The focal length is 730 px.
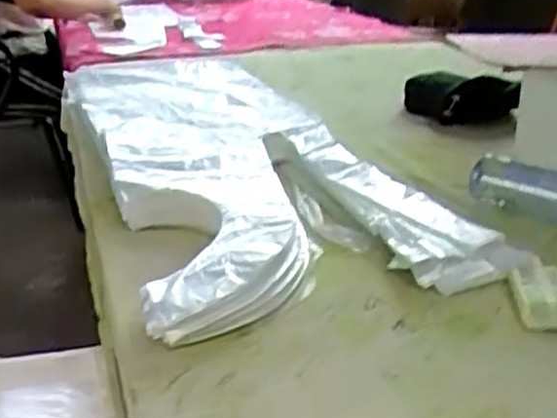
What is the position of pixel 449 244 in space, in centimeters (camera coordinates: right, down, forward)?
(16.4, 3.4, 70.3)

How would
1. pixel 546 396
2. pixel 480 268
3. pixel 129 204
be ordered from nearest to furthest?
pixel 546 396 → pixel 480 268 → pixel 129 204

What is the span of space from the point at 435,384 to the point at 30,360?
1.213 feet

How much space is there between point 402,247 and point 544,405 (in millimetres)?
232

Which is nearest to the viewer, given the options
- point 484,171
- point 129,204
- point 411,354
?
point 411,354

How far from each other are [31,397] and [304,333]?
0.251m

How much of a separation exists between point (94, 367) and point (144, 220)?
0.678 ft

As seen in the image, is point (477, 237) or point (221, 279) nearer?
point (221, 279)

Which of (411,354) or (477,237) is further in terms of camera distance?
(477,237)

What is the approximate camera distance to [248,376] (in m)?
0.576

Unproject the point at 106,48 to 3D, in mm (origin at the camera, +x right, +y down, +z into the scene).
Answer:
(-423, -395, 1800)

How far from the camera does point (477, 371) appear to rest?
0.574 metres

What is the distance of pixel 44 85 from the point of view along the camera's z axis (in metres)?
2.063

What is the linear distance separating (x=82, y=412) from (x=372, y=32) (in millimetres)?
1793

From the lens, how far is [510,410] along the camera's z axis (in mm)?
531

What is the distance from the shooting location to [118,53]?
1769mm

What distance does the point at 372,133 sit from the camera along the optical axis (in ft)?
3.719

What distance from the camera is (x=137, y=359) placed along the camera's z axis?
23.62 inches

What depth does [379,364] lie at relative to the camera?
0.588 m

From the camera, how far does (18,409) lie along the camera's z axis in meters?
0.634

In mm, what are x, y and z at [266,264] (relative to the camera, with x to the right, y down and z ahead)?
(-11, 50, 666)

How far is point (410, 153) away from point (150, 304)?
1.848 ft

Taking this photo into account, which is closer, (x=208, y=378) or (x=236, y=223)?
(x=208, y=378)
